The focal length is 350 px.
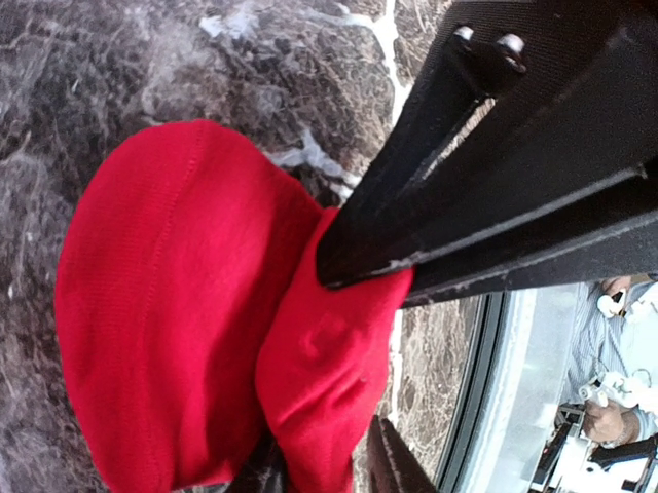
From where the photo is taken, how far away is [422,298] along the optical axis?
7.5 centimetres

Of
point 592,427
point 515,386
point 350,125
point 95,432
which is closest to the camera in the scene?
point 95,432

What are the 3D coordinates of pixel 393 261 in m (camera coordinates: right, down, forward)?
(0.014, 0.002, 0.065)

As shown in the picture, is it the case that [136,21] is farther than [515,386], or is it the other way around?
[515,386]

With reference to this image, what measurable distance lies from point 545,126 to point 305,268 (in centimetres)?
5.9

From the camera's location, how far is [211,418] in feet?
0.237

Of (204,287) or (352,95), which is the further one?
(352,95)

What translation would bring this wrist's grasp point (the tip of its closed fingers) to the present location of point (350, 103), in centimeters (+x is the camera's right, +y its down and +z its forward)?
(0.8, -9.9, 1.9)

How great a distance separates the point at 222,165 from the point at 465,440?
0.741 feet

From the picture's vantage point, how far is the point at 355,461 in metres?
0.123

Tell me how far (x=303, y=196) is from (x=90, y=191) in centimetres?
5.0

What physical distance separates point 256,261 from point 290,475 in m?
0.050

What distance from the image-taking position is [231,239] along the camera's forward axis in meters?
0.074

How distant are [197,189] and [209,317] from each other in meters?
0.027

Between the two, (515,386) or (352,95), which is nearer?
(352,95)

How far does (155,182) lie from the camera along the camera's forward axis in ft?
0.205

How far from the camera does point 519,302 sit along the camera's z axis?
0.232 m

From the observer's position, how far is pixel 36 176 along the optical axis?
0.053 m

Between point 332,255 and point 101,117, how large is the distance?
0.058 metres

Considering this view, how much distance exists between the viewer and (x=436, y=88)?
70 mm

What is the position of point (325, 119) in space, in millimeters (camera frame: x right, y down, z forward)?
(1, -39, 103)

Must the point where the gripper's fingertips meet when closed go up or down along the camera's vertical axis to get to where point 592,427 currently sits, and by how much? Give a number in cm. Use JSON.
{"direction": "down", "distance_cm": 37.3}

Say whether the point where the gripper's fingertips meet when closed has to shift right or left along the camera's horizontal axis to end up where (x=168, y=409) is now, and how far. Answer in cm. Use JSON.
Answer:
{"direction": "left", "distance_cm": 3.4}

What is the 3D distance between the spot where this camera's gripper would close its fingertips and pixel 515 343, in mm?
207

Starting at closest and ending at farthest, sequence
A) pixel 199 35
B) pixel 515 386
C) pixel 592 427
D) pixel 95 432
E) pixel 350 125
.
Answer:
1. pixel 95 432
2. pixel 199 35
3. pixel 350 125
4. pixel 515 386
5. pixel 592 427

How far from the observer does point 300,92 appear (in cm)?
9.6

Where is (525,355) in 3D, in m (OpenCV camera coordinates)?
(0.179, 0.094, 0.263)
